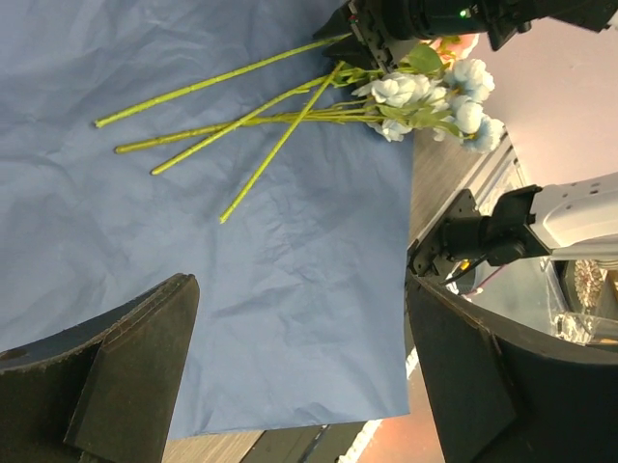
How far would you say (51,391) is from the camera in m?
0.064

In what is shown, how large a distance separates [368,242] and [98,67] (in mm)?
328

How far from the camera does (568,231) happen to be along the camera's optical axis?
1.383ft

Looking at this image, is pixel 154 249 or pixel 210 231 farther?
pixel 210 231

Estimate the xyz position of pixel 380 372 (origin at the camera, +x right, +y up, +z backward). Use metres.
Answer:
(0.084, -0.166, -0.449)

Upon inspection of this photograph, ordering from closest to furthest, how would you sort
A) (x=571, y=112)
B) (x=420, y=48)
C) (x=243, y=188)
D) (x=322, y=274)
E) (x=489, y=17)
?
1. (x=489, y=17)
2. (x=243, y=188)
3. (x=322, y=274)
4. (x=420, y=48)
5. (x=571, y=112)

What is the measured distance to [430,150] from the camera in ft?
1.872

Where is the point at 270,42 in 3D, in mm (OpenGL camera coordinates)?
(-42, 203, -401)

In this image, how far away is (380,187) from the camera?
49.3 cm

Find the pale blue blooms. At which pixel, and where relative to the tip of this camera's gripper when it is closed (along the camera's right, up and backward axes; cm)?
(425, 96), offset (14.8, 18.9, -32.3)

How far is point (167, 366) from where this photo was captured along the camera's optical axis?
11.5 cm

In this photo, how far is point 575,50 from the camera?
0.589m

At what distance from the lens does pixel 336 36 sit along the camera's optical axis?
0.440 metres

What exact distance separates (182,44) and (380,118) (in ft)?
0.773

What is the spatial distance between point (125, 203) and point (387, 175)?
1.070ft

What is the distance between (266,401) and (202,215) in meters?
0.185

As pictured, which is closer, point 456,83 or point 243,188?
point 243,188

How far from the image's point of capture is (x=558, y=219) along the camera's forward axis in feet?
1.374
